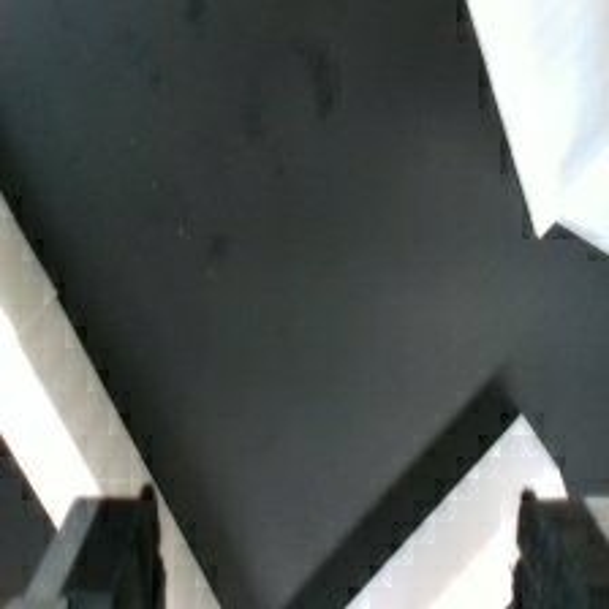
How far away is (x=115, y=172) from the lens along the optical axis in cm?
18.0

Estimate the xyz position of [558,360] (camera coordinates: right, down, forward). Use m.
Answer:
(0.118, 0.016, 0.205)

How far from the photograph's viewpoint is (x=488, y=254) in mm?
194

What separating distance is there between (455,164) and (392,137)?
0.094ft

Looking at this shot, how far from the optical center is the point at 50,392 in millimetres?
165

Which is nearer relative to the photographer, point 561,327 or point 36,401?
point 36,401

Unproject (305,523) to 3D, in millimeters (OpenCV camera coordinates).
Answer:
(-1, 62, 212)

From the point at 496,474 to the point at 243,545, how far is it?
0.399ft

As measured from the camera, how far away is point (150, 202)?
183 millimetres

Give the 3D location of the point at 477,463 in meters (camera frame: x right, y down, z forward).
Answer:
(0.082, 0.045, 0.211)

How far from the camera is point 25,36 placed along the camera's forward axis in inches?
6.66

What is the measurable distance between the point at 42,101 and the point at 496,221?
19.3 cm

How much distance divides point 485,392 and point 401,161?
0.249ft

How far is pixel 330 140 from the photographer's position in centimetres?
18.2

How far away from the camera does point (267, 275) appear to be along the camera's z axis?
0.19 metres

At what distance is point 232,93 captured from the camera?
0.580ft

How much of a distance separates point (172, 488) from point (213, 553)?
0.03 m

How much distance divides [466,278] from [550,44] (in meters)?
0.06

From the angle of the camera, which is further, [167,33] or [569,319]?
[569,319]

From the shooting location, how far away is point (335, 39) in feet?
0.58

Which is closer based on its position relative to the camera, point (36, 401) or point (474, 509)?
point (36, 401)
